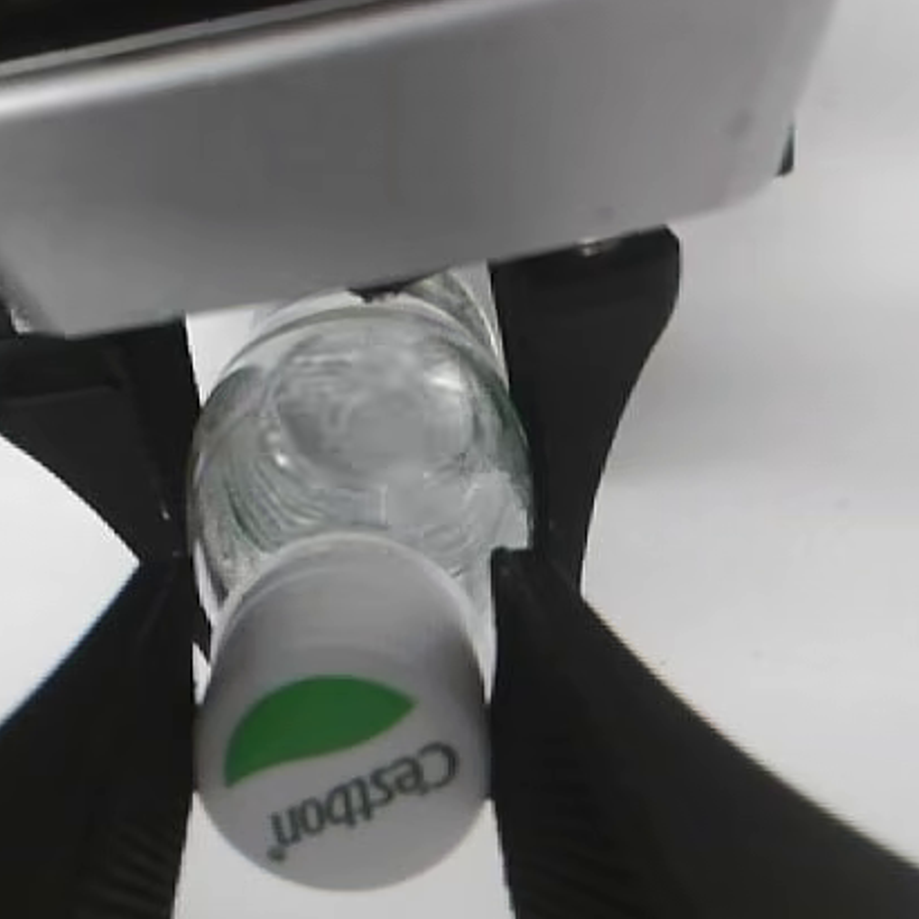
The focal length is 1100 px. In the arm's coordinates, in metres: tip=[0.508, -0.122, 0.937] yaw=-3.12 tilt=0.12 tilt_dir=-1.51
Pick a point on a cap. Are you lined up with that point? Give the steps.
Cap: at (339, 767)
Where the gripper would land: (346, 642)
Gap right in the picture ≈ -0.001 m
Gap up in the picture ≈ -0.003 m
Picture right, in the arm's axes = (cos(yaw), sin(yaw)) = (cos(-3.12), sin(-3.12)) = (-1.000, -0.022)
Picture up, in the arm's axes = (-sin(yaw), cos(yaw)) = (0.022, -1.000)
Move = gap right × picture right + gap up × picture up = -0.001 × (-1.000, -0.022) + (-0.003) × (0.022, -1.000) = (0.001, 0.003) m
Target = tip + move = (0.508, -0.122) + (0.001, 0.003) = (0.509, -0.119) m
Distance to move = √(0.001² + 0.003²) = 0.003 m
Lined up (within 0.02 m)? 0.003 < 0.02, so yes
